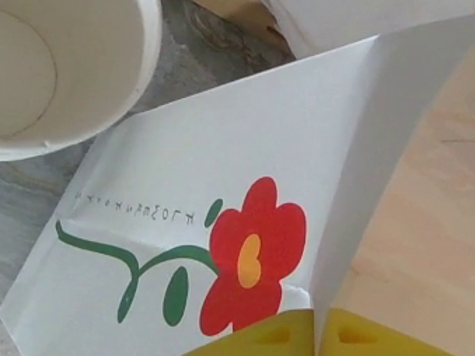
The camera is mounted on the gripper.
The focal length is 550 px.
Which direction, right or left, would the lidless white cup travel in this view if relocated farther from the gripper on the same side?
Left
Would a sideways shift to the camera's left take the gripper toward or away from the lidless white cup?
Toward
